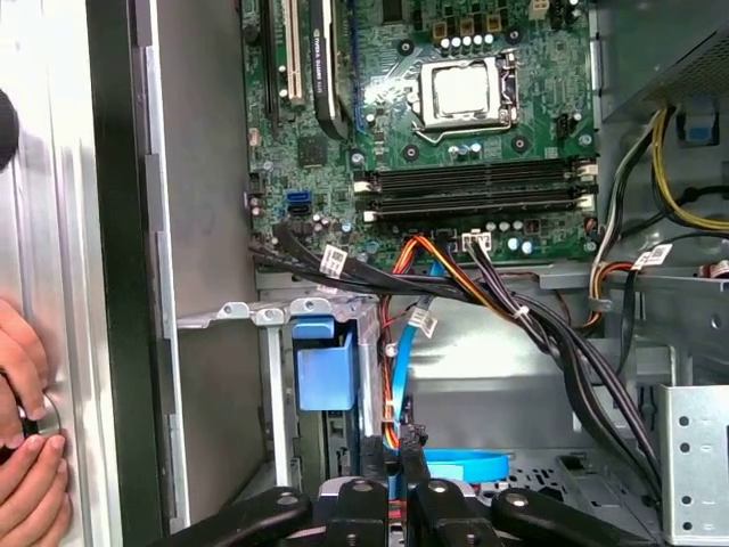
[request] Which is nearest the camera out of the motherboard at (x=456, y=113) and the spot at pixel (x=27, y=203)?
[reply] The motherboard at (x=456, y=113).
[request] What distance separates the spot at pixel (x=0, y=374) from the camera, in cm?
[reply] ~34.7 centimetres.
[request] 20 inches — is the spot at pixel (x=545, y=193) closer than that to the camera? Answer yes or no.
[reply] Yes.
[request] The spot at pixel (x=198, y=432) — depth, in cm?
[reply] ~24.1 centimetres.
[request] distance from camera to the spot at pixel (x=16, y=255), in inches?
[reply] ~15.1 inches.
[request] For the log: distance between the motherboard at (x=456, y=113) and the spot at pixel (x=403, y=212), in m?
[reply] ~0.083 metres.
